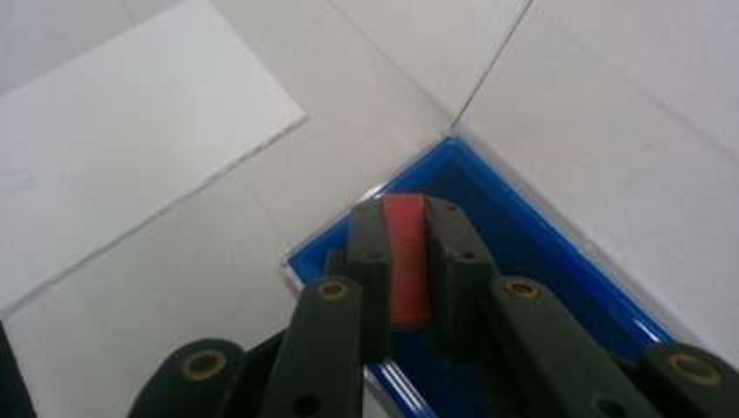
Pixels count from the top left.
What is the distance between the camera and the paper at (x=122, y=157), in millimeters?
Around 172 mm.

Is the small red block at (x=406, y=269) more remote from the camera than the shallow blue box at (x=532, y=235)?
No.

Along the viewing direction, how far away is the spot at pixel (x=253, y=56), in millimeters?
Around 192 mm.

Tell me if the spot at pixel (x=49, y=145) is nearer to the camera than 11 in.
Yes.

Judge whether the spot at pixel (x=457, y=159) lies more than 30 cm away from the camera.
No.

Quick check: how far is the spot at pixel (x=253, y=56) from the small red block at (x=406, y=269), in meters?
Around 0.150 m.

